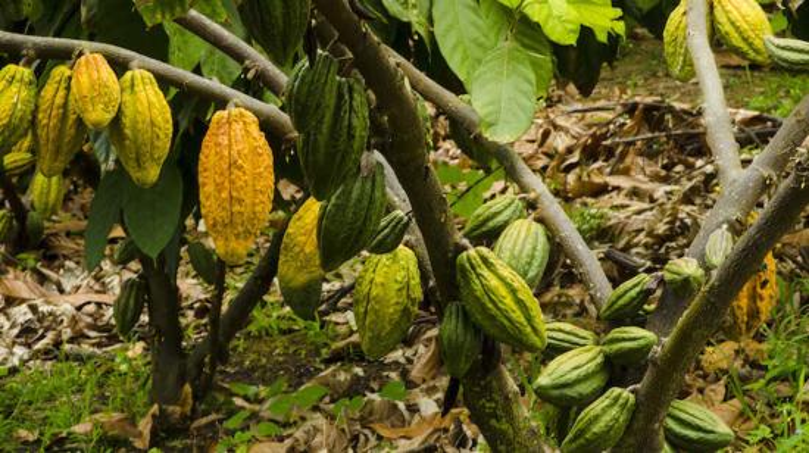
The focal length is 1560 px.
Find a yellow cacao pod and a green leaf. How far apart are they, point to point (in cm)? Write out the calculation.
Yellow cacao pod: pixel (236, 183), depth ≈ 189.6 cm
Green leaf: pixel (505, 91), depth ≈ 209.0 cm
Offset across the image ≈ 36.2 cm
Depth offset = 209.0 − 189.6 = 19.4 cm
Straight-line distance = √(offset across the image² + depth offset²) = √(36.2² + 19.4²) = 41.1 cm
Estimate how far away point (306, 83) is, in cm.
168.1
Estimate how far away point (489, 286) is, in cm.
195.1
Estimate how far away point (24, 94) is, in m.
2.035
